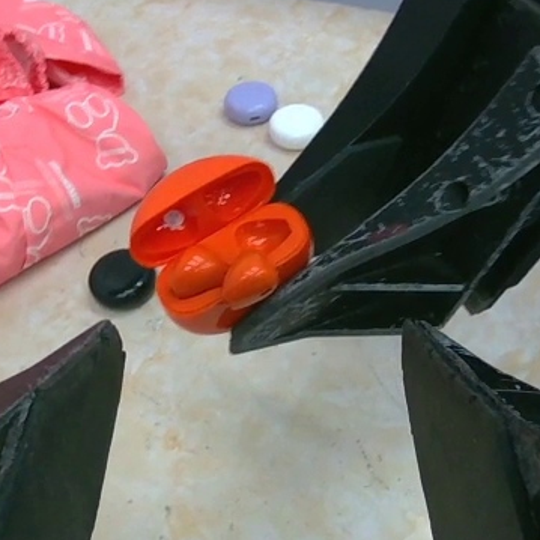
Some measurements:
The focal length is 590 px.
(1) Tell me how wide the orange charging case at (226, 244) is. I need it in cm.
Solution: 4.0
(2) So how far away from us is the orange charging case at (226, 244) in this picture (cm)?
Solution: 17.1
